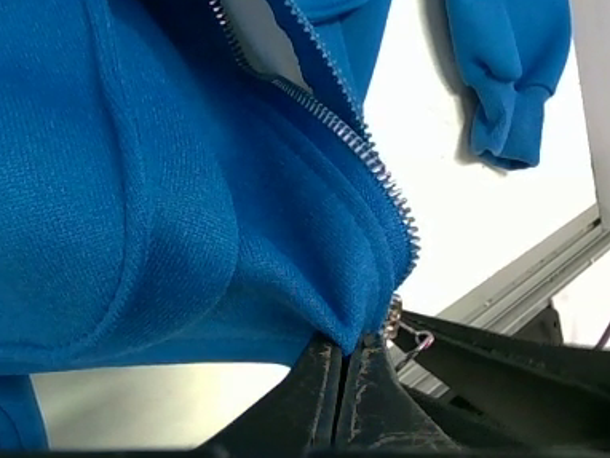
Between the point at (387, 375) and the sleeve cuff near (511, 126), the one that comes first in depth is the point at (387, 375).
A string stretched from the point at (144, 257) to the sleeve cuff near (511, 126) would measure thirty-eight centimetres.
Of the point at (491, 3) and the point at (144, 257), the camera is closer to the point at (144, 257).
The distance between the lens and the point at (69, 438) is twenty-eight centimetres.
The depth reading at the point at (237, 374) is thirty-four centimetres.
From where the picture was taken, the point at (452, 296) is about forty-six centimetres away.
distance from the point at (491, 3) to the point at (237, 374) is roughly thirty centimetres
